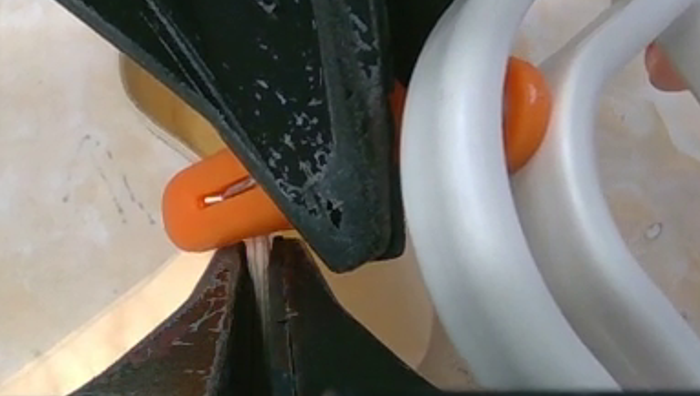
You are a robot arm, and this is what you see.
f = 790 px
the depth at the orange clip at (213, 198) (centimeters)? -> 12.7 centimeters
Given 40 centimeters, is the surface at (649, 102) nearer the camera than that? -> yes
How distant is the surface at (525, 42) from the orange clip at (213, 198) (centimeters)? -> 16.0 centimeters
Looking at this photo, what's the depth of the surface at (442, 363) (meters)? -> 0.226 meters
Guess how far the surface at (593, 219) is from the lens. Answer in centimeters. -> 8.4 centimeters
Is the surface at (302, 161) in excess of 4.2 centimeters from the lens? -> yes
